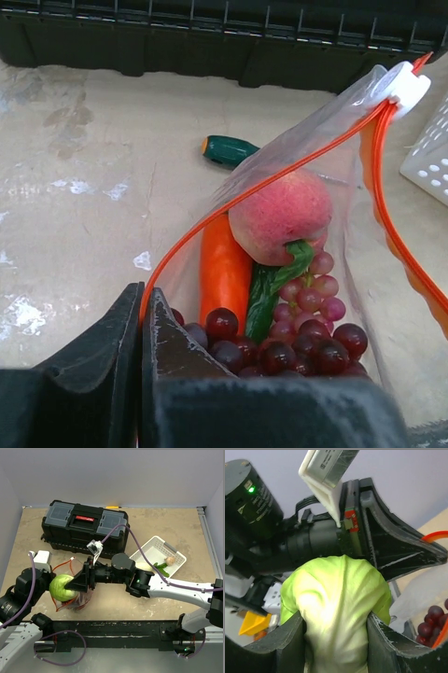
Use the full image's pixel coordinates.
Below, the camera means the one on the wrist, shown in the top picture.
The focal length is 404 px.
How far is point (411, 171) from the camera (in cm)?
38.3
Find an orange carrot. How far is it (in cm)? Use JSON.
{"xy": [224, 272], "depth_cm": 29.7}
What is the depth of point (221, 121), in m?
0.400
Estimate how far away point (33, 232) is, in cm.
36.2
